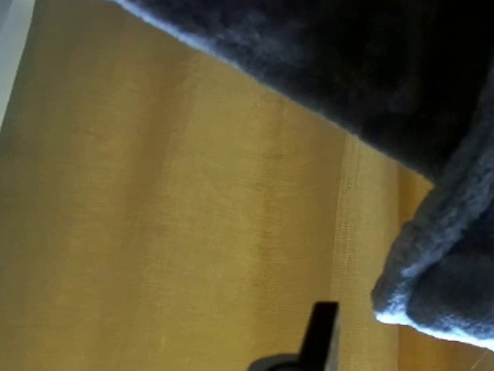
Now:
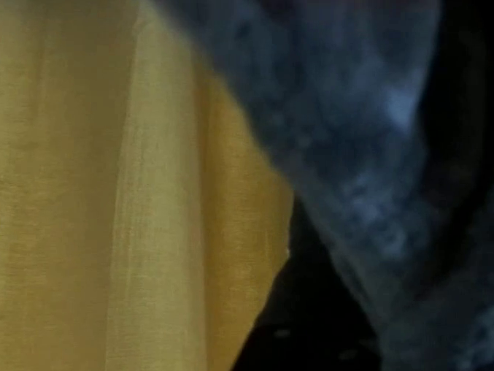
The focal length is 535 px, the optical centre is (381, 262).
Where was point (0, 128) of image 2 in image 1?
[258, 144]
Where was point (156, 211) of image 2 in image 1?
[365, 209]
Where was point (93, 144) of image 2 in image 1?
[320, 155]
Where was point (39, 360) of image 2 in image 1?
[280, 319]
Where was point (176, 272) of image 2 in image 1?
[379, 258]
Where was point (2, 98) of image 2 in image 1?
[259, 121]
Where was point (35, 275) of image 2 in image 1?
[278, 255]
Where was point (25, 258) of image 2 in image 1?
[272, 242]
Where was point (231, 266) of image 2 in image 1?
hidden
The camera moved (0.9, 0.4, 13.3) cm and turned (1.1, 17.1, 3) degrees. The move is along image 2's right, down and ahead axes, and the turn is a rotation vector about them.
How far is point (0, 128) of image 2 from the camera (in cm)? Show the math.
In image 1: (258, 144)
Lens distortion: small
With the camera's turn undone = (258, 144) rotated by (-1.1, -17.1, -3) degrees = (66, 152)
Parallax in x = 66 - 0 = 66 px
Pixels from centre = 66 - 381 = -315 px
Depth = (focal length * move right - pixels from centre * move ahead) / parallax = (535 * 0.9 - (-315) * 13.3) / 66 = (481.5 - (-4189.5)) / 66 = 4671 / 66 = 70.8 cm
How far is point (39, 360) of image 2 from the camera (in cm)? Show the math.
In image 1: (280, 319)
Lens distortion: small
With the camera's turn undone = (280, 319) rotated by (-1.1, -17.1, -3) degrees = (103, 347)
Parallax in x = 103 - 39 = 64 px
Pixels from centre = 103 - 381 = -278 px
Depth = (focal length * move right - pixels from centre * move ahead) / parallax = (535 * 0.9 - (-278) * 13.3) / 64 = (481.5 - (-3697.4)) / 64 = 4178.9 / 64 = 65.3 cm
